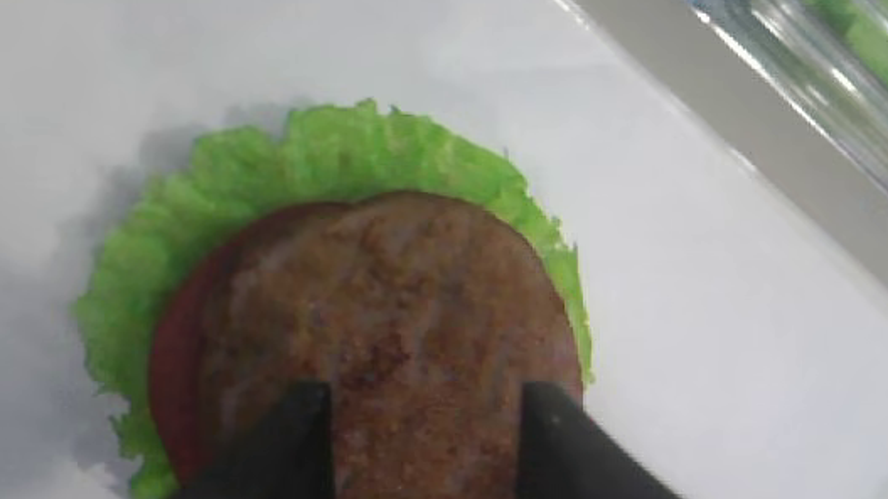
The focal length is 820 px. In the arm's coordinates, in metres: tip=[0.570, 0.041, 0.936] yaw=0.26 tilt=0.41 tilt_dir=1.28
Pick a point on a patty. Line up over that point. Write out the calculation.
Patty: pixel (411, 300)
Going straight down, the gripper lands at: (394, 406)
Error right in the picture ≈ 0.003 m
Error up in the picture ≈ 0.019 m
Picture right, in the arm's axes = (cos(yaw), sin(yaw)) = (cos(0.26), sin(0.26)) = (0.966, 0.257)
Picture up, in the arm's axes = (-sin(yaw), cos(yaw)) = (-0.257, 0.966)
Move = error right × picture right + error up × picture up = 0.003 × (0.966, 0.257) + 0.019 × (-0.257, 0.966) = (-0.002, 0.019) m
Goal = tip + move = (0.570, 0.041) + (-0.002, 0.019) = (0.568, 0.060) m
Length of the move = √((-0.002)² + 0.019²) = 0.019 m
Lined up before moving (within 0.02 m)? 0.019 < 0.02, so yes
